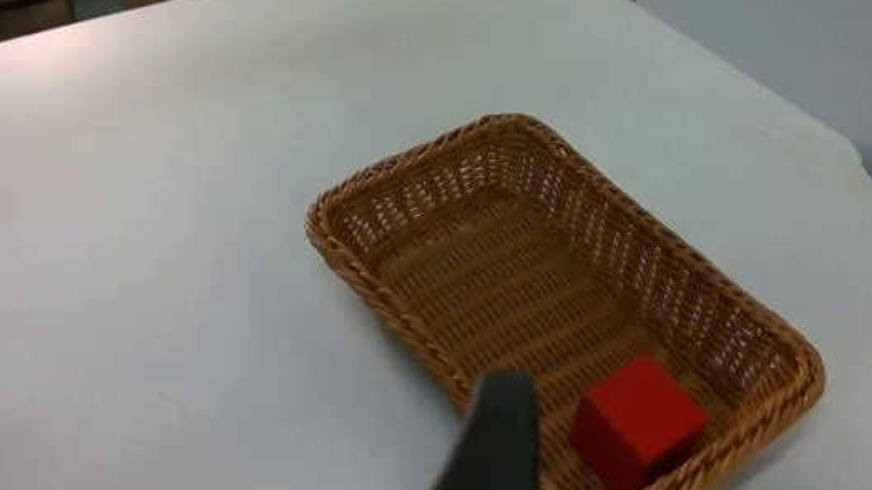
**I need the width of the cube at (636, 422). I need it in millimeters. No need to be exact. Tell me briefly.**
It's about 66 millimetres across.

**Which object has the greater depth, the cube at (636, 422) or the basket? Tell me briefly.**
The basket is the more distant one.

